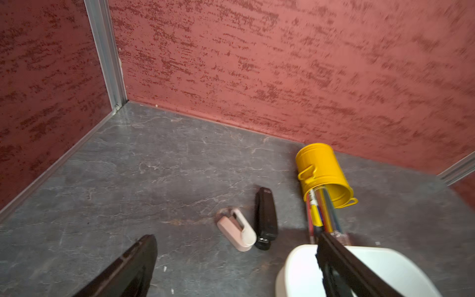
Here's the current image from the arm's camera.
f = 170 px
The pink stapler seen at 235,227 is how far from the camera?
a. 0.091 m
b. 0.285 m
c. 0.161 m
b. 0.285 m
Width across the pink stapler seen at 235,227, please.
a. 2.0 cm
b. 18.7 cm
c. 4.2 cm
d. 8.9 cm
c. 4.2 cm
